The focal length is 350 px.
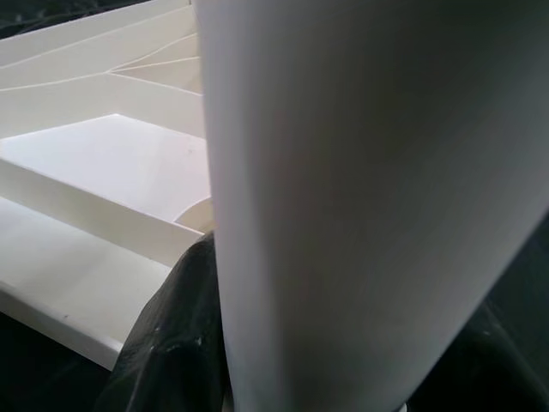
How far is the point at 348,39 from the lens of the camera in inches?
1.83

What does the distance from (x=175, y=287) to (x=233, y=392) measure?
2.3cm

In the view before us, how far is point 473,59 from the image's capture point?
45 millimetres

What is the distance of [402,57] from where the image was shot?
0.149 ft

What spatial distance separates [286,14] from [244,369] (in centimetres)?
5.8

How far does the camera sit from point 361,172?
5.2cm

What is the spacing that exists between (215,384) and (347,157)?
44 millimetres

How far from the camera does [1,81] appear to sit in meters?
0.253

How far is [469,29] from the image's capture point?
4.3 cm

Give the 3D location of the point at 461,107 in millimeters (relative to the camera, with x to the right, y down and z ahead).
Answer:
(25, -13, 47)

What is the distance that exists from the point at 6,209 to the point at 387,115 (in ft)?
0.624

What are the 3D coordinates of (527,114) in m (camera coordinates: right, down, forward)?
(0.035, -0.012, 0.047)

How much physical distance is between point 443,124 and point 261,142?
2.7cm

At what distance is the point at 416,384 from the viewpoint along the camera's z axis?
0.061 metres

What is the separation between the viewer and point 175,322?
0.058 metres

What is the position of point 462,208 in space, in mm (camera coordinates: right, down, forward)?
(29, 1, 53)

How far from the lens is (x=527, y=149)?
5.0 centimetres
